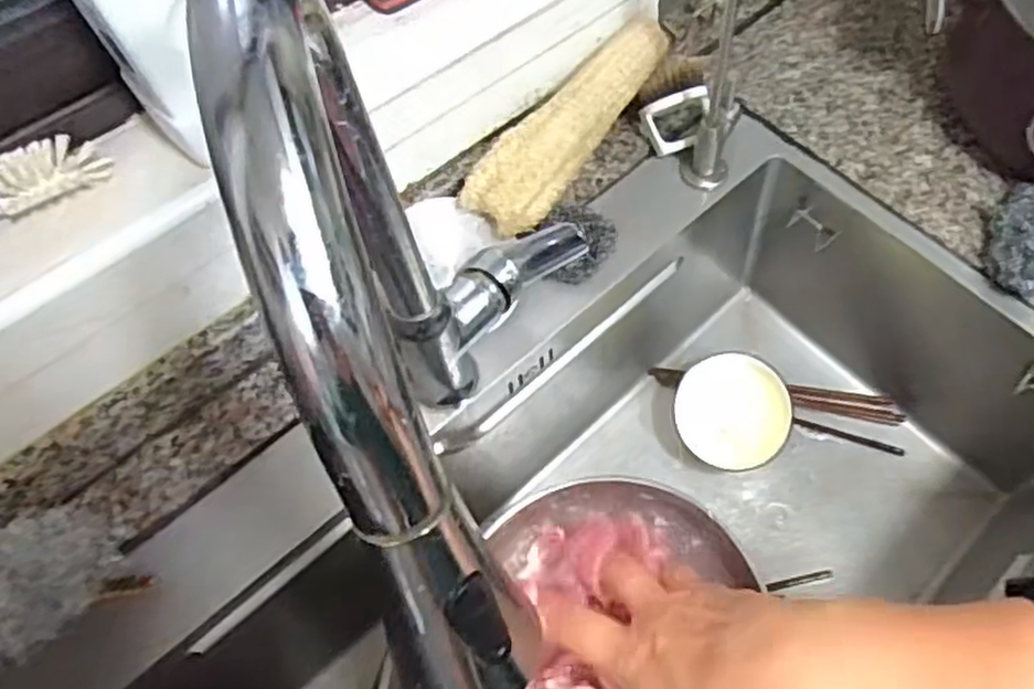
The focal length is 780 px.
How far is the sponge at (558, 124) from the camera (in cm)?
64.1
